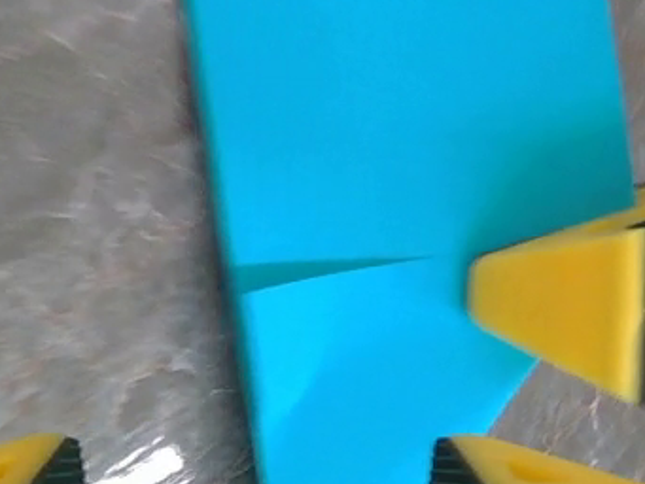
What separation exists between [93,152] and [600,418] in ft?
0.783

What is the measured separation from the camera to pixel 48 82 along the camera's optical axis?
14.9 centimetres

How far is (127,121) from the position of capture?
16.2 centimetres

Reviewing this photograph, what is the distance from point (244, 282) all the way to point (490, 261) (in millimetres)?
56

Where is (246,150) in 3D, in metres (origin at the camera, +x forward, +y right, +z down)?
(0.173, -0.018, -0.022)

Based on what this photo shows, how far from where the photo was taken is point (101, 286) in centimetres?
15.9

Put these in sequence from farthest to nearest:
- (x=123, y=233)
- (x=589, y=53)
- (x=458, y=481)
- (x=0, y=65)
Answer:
(x=589, y=53), (x=123, y=233), (x=0, y=65), (x=458, y=481)

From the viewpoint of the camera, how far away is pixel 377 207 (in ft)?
0.582

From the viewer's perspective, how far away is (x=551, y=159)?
7.16 inches

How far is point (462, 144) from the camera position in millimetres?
179

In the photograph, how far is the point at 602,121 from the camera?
0.184 meters

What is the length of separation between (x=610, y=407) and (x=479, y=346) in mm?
156

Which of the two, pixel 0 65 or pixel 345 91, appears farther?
pixel 345 91

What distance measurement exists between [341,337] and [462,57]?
7.2cm

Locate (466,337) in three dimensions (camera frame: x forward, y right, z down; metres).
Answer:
(0.185, 0.034, 0.023)

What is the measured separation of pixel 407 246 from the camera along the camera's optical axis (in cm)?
17.8

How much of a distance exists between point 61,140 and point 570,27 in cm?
12.2

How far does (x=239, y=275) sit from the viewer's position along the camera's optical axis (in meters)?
0.175

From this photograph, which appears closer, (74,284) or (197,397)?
(74,284)

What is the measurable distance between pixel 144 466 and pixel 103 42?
9.5 cm

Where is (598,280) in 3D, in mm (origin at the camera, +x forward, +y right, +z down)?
(156, 55, 7)

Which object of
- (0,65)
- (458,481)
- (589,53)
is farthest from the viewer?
(589,53)
